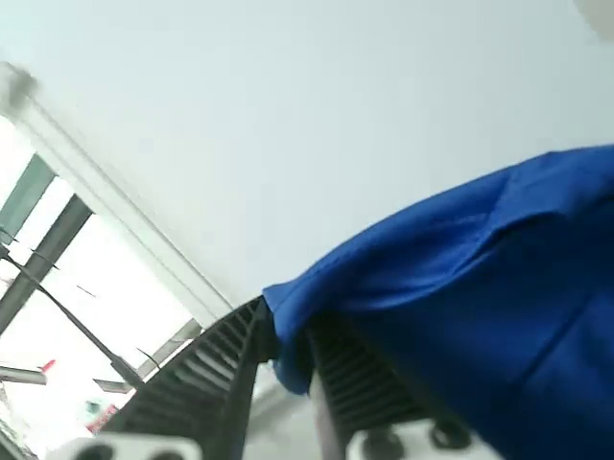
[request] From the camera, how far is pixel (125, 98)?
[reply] Roughly 0.594 m.
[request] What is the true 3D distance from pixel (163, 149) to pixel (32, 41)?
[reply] Around 0.241 m.
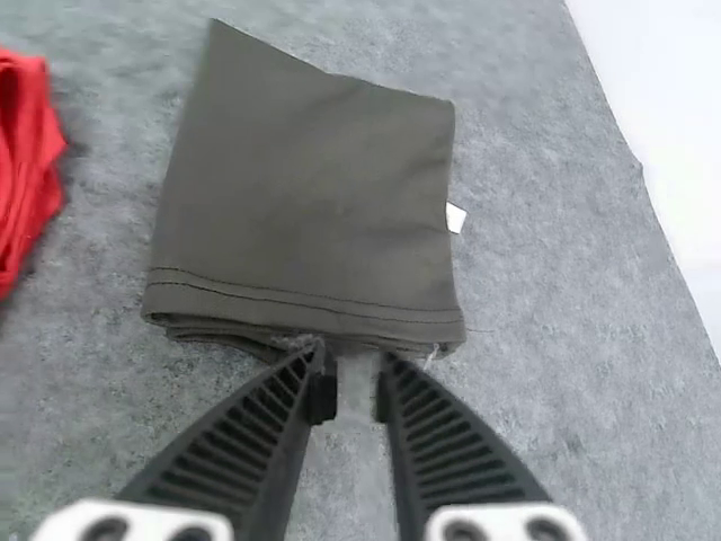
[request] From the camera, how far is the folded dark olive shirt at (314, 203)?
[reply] Roughly 0.255 m.
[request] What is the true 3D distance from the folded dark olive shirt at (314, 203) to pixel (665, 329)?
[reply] Around 0.308 m.
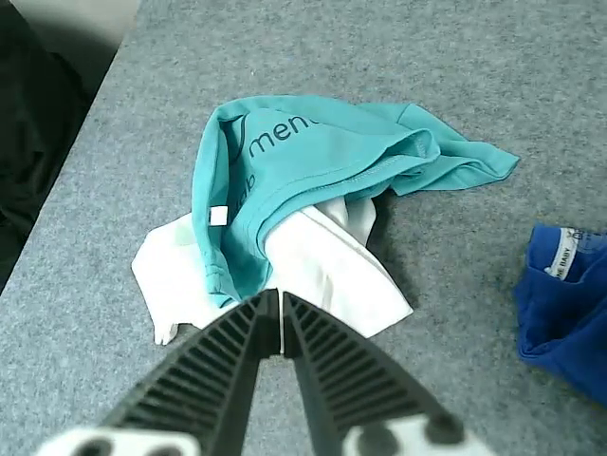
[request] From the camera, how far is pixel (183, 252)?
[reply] Roughly 0.345 m.
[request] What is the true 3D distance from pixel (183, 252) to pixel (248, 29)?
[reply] Around 0.279 m.
